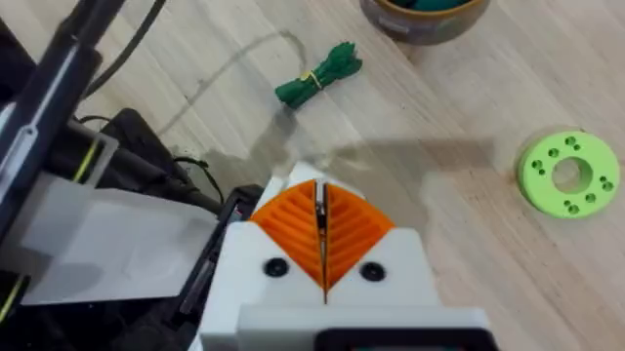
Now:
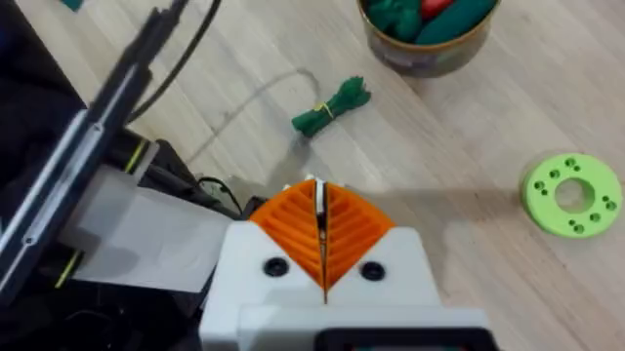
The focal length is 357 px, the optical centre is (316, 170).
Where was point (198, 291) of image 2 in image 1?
[176, 294]
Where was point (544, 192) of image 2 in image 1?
[541, 171]
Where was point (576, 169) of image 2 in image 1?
[576, 148]
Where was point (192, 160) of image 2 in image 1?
[165, 131]
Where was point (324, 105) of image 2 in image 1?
[311, 74]
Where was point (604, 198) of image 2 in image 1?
[602, 178]
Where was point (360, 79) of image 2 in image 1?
[351, 46]
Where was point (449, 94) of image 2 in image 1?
[447, 63]
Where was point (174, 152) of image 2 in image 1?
[144, 123]
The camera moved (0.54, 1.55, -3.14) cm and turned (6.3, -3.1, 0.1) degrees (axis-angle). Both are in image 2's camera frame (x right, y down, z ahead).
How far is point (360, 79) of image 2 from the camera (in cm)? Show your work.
Same point in image 1: (351, 46)
Lens distortion: small
Without the rotation = (351, 46) rotated by (-6.3, 3.1, -0.1) degrees = (369, 88)
Shift in x = 369 - 360 = 9 px, too small to triangulate
Depth by eye ~ 41.3 cm
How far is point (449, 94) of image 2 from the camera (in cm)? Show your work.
Same point in image 1: (447, 63)
Lens distortion: small
Without the rotation = (447, 63) rotated by (-6.3, 3.1, -0.1) degrees = (465, 103)
Shift in x = 465 - 449 = 16 px
Pixels from centre = 465 - 316 = 149 px
Depth = (focal length * move right - pixels from centre * move ahead) / shift = (357 * 0.54 - 149 * (-3.14)) / 16 = (192.78 - (-467.86)) / 16 = 660.64 / 16 = 41.3 cm
